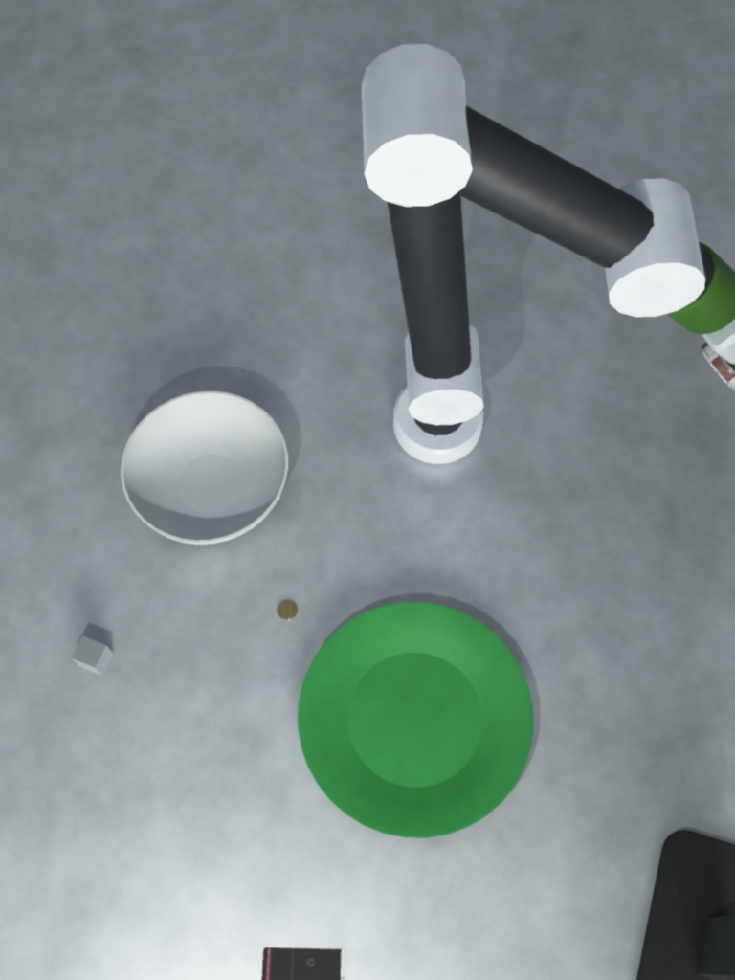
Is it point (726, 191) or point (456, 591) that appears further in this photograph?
point (726, 191)

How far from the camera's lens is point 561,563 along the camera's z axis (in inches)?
50.21

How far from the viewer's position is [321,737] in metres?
1.18

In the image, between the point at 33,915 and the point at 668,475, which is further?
the point at 668,475

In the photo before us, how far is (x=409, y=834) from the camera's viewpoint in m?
1.13

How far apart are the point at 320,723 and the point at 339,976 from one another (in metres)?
0.26

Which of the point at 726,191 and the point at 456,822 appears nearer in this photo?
the point at 456,822

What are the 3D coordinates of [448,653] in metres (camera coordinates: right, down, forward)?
(0.093, 0.188, 1.225)

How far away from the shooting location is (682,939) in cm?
109.8

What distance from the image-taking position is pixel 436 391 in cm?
117.6

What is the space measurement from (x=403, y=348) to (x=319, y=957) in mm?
738

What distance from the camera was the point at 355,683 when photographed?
121.3cm

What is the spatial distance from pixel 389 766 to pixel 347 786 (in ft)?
0.17

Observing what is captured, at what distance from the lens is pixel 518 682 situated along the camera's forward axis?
1197 millimetres

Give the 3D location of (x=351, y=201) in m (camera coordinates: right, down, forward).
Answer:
(-0.022, -0.405, 1.493)

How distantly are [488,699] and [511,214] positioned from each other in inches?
21.91

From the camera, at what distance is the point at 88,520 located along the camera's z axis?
1.30m
